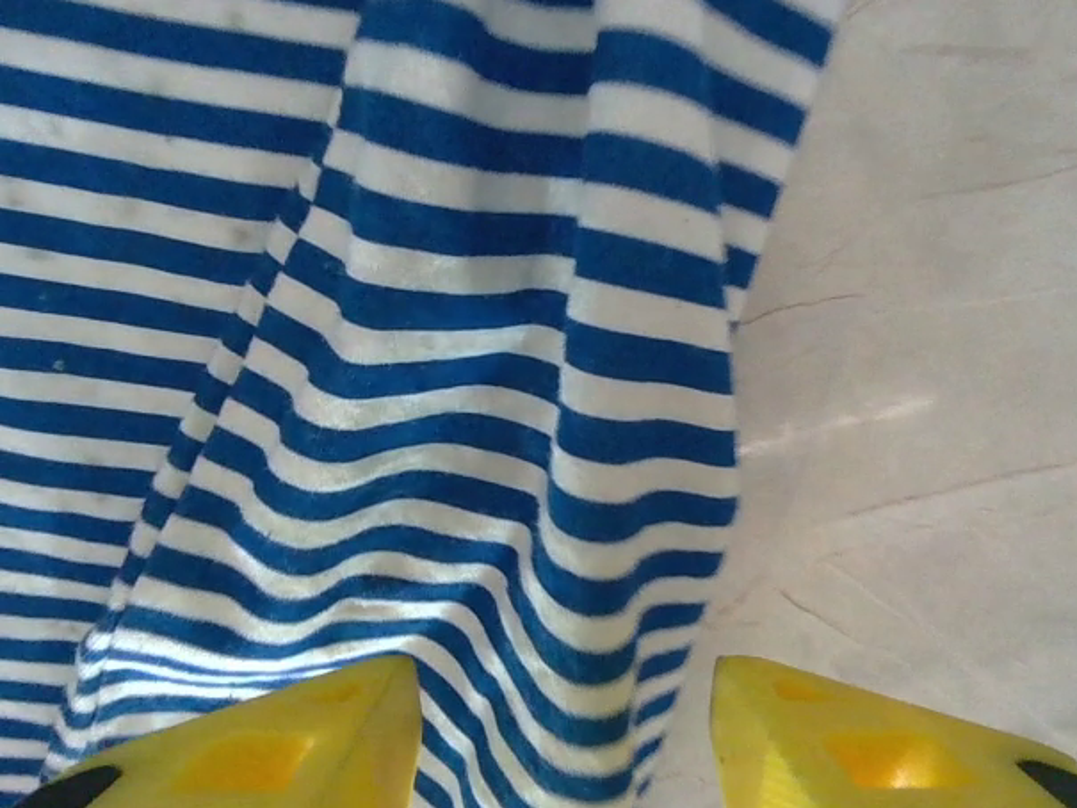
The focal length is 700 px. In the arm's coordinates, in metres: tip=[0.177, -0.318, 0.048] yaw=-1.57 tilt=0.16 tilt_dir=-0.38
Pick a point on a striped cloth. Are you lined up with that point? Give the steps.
Striped cloth: at (444, 356)
Spot straight below the gripper: (565, 693)
Gap right in the picture ~ -0.015 m
Gap up in the picture ~ 0.043 m
Picture right, in the arm's axes = (cos(yaw), sin(yaw)) = (cos(-1.57), sin(-1.57)) = (0.001, -1.000)
Picture up, in the arm's axes = (-sin(yaw), cos(yaw)) = (1.000, 0.001)
Move = gap right * picture right + gap up * picture up = -0.015 * (0.001, -1.000) + 0.043 * (1.000, 0.001) = (0.043, 0.015) m
Goal = tip + move = (0.177, -0.318) + (0.043, 0.015) = (0.220, -0.303) m
Distance to move = sqrt(0.043**2 + 0.015**2) = 0.046 m
Lined up (within 0.02 m)? 0.046 >= 0.02, so no
